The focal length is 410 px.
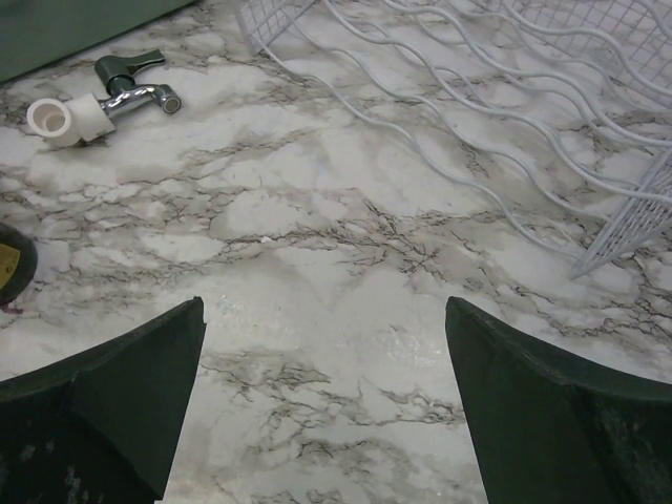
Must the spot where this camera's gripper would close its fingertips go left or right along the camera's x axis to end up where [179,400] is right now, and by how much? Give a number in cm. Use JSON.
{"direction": "left", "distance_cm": 4.3}

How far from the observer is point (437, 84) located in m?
0.40

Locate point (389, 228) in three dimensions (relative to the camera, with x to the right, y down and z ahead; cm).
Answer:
(4.3, -2.3, 35.4)

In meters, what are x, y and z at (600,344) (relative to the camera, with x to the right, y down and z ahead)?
(0.202, 0.069, 0.315)

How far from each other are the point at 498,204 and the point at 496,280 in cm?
6.8

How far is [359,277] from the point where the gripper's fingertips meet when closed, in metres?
0.20

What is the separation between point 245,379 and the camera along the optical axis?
0.32m

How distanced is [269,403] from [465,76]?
0.35 metres

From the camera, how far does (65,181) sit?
38.9cm

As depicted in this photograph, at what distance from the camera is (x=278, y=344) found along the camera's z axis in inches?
13.00

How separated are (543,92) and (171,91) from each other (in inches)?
13.90

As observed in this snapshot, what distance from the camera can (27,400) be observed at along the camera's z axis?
0.219 ft

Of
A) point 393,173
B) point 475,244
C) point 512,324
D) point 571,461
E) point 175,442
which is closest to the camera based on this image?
point 571,461

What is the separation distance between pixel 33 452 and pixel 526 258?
341mm

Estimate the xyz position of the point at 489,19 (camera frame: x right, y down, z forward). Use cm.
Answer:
(15.3, -24.0, 41.5)

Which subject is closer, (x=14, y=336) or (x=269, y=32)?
(x=14, y=336)

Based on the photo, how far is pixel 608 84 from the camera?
37.8cm

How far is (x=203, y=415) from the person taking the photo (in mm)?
317

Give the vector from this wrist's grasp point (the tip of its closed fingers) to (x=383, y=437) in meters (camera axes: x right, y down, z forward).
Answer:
(0.039, 0.116, 0.156)

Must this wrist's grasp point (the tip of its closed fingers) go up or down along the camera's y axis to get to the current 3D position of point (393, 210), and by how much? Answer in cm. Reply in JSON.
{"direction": "up", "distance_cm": 5.8}

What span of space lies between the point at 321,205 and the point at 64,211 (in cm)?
24.1

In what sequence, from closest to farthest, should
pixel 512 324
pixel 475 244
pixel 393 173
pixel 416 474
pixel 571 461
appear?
1. pixel 571 461
2. pixel 416 474
3. pixel 512 324
4. pixel 475 244
5. pixel 393 173

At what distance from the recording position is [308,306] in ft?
1.11

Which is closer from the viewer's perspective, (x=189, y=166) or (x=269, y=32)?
(x=189, y=166)

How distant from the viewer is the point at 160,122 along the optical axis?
40.2 cm

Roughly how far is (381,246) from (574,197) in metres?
0.17

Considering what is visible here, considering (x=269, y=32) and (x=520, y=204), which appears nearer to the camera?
(x=520, y=204)
